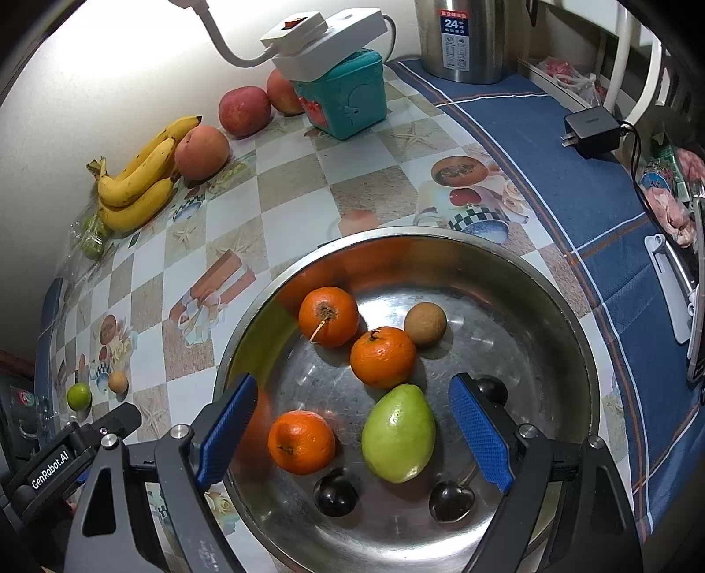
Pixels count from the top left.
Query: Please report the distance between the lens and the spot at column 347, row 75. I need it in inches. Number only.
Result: 7.0
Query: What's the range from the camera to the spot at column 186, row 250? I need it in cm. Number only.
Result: 24.5
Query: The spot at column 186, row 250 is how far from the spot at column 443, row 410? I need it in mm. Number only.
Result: 279
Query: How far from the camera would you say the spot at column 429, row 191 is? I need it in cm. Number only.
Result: 20.3
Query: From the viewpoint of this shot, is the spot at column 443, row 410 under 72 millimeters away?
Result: no
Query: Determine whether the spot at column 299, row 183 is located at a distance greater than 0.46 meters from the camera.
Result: no
